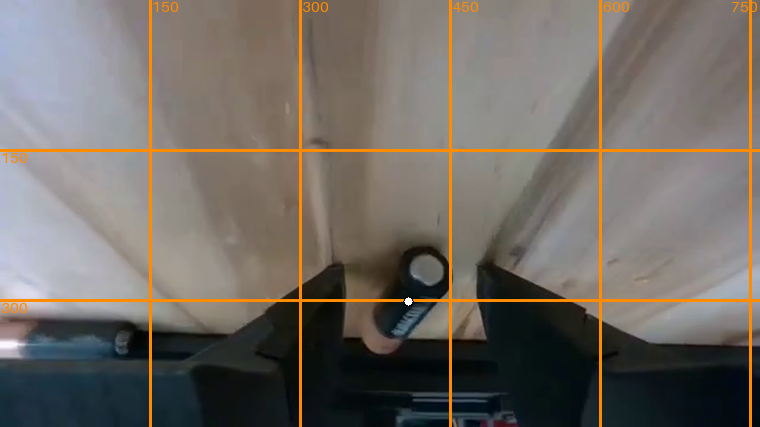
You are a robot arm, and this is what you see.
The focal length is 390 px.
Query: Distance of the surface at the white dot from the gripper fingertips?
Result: Measured from the fingertips, the surface at the white dot is 0.3 inches away.
